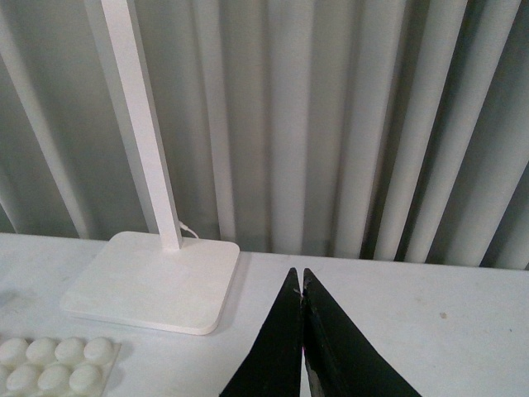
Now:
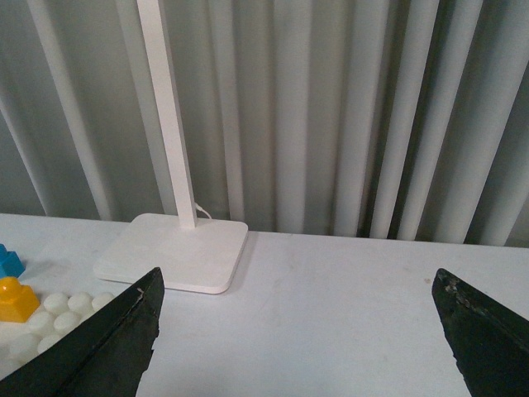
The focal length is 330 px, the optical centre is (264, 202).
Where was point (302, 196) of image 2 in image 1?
[301, 213]
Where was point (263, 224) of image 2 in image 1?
[257, 240]
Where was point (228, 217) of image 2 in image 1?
[218, 232]
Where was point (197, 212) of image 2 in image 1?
[182, 231]
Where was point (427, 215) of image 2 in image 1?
[440, 233]
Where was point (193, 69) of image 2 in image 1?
[173, 69]
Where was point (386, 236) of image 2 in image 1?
[394, 257]
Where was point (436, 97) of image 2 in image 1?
[458, 105]
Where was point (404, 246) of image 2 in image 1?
[415, 270]
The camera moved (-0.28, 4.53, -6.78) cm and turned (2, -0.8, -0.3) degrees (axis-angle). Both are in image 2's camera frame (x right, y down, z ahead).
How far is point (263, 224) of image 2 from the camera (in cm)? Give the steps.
In image 1: (257, 240)
Lens distortion: small
Corrected for the turn = (257, 240) rotated by (-2, 0.8, 0.3) degrees = (261, 252)
Disparity in y = 252 − 224 = 28 px
Pixels from centre = 252 − 202 = 50 px
Depth = (focal length × move down − pixels from centre × move ahead) ÷ disparity = (330 × 4.53 − 50 × (-6.78)) ÷ 28 = (1494.9 − (-339)) ÷ 28 = 1833.9 ÷ 28 = 65.5 cm
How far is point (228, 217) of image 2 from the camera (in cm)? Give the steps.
In image 1: (218, 232)
Lens distortion: small
Corrected for the turn = (218, 232) rotated by (-2, 0.8, 0.3) degrees = (222, 243)
Disparity in y = 243 − 217 = 26 px
Pixels from centre = 243 − 202 = 41 px
Depth = (focal length × move down − pixels from centre × move ahead) ÷ disparity = (330 × 4.53 − 41 × (-6.78)) ÷ 26 = (1494.9 − (-277.98)) ÷ 26 = 1772.88 ÷ 26 = 68.2 cm
